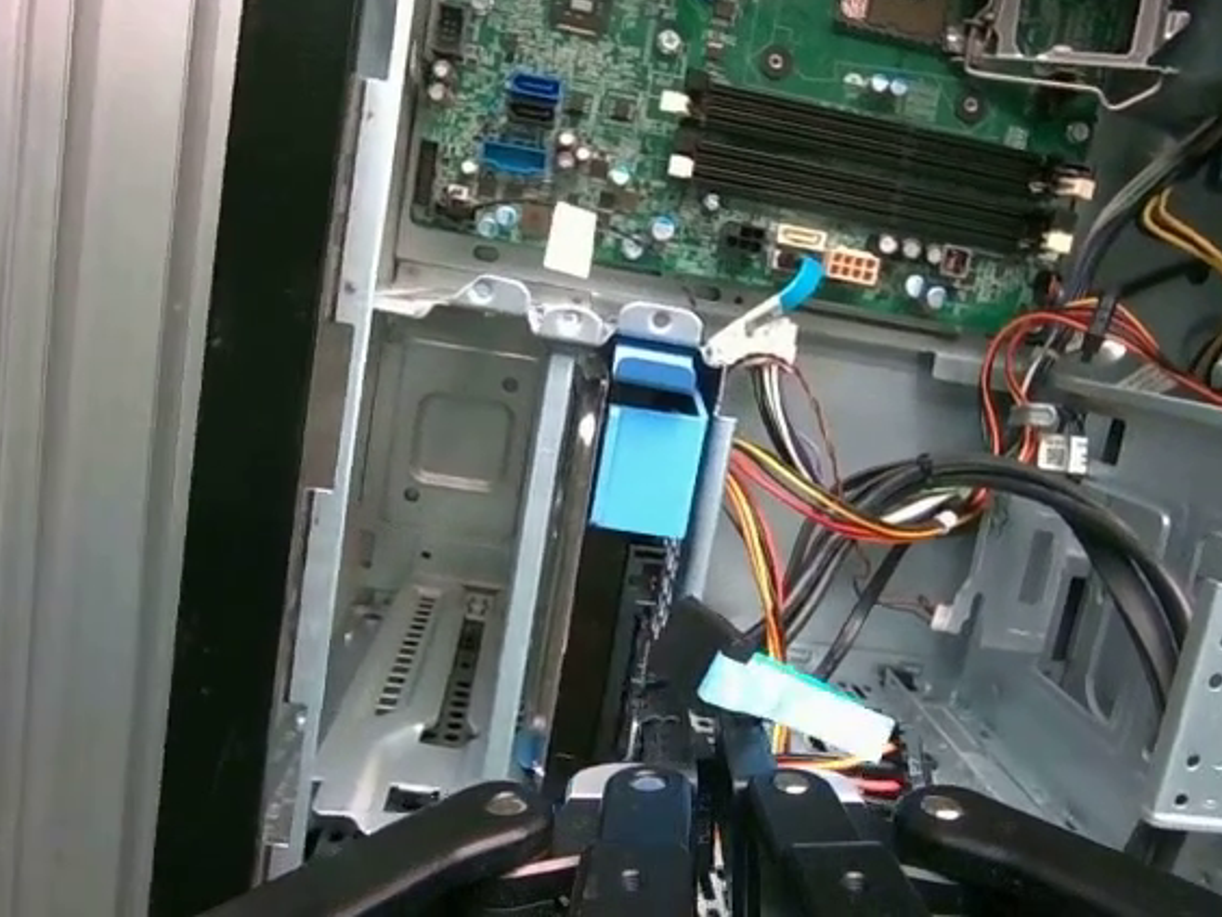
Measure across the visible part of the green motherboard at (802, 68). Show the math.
Real size ~ 24.5 cm
Edge pixels: (436, 13), (1094, 113)
Apparent size = sqrt((1094 - 436)**2 + (113 - 13)**2) = 666 px
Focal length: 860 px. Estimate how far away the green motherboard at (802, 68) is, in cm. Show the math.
Depth = focal length * real size / apparent size = 860 * 24.5 / 666 = 31.6 cm
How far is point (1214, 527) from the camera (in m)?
0.238
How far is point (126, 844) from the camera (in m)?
0.347
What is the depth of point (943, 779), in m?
0.283
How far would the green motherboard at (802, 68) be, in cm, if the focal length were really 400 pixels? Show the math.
Depth = focal length * real size / apparent size = 400 * 24.5 / 666 = 14.7 cm
